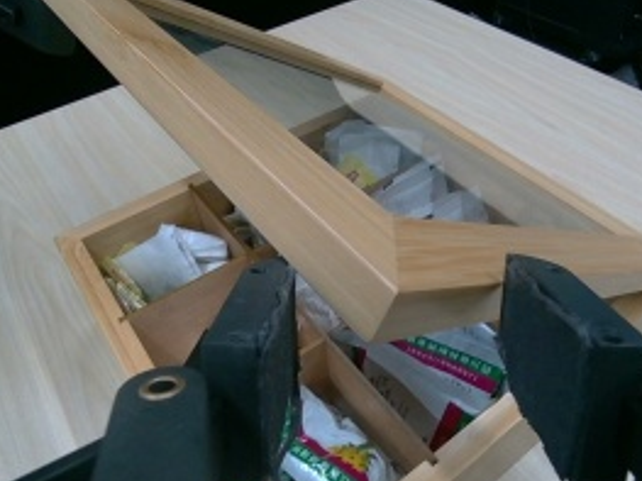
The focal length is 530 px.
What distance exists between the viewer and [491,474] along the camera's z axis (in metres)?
0.24

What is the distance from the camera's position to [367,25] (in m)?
0.63

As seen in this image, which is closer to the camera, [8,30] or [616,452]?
[616,452]

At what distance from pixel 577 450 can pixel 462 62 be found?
543mm

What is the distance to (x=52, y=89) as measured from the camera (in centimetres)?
105.3

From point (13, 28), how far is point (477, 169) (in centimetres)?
23.8

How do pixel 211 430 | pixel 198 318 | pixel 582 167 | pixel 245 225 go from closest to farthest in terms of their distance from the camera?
1. pixel 211 430
2. pixel 198 318
3. pixel 245 225
4. pixel 582 167

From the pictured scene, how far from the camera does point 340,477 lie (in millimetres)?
193

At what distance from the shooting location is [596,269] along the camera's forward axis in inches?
6.49

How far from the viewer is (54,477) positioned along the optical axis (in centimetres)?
6.0

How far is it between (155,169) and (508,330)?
0.42 meters

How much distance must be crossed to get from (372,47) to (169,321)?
42.5 centimetres

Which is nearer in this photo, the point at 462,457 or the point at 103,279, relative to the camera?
the point at 462,457

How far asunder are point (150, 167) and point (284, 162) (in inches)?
14.91

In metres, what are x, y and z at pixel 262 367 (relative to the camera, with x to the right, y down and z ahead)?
(-0.008, 0.017, 0.070)

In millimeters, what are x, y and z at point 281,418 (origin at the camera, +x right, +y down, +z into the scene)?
(-6, 26, 78)

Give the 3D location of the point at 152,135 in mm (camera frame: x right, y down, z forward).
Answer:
(-153, -96, 498)

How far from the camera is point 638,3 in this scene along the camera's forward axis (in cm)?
159.2

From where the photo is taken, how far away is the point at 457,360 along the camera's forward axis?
229mm

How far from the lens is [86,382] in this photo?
0.32 m

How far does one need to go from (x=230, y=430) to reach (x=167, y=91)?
104mm

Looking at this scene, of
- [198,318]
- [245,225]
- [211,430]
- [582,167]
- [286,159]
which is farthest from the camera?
[582,167]
